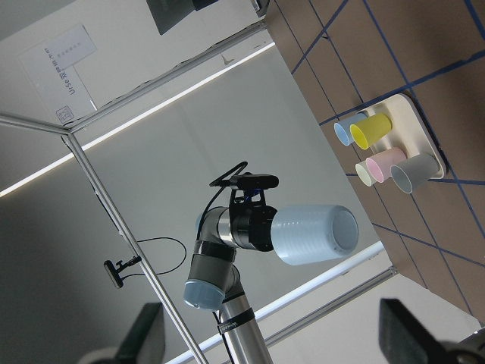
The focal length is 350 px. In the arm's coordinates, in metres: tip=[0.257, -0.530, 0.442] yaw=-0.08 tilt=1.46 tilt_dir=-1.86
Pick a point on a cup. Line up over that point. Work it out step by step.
Cup: at (311, 235)
Where the gripper would land: right of the image
Error right in the image ≈ 0.017 m (measured in the arm's xy plane; from this camera angle, the point appears left of the landing spot)
Error up in the image ≈ -0.326 m
Image right, in the arm's axes = (cos(yaw), sin(yaw)) = (cos(-0.08), sin(-0.08)) = (0.997, -0.080)
Image up, in the arm's axes = (-sin(yaw), cos(yaw)) = (0.080, 0.997)
Move = error right × image right + error up × image up = 0.017 × (0.997, -0.080) + (-0.326) × (0.080, 0.997) = (-0.009, -0.326) m
New position = tip + move = (0.257, -0.530) + (-0.009, -0.326) = (0.248, -0.856) m
Distance to move = √((-0.009)² + (-0.326)²) = 0.326 m
Lined up to begin with (within 0.02 m)? 0.326 ≥ 0.02, so no
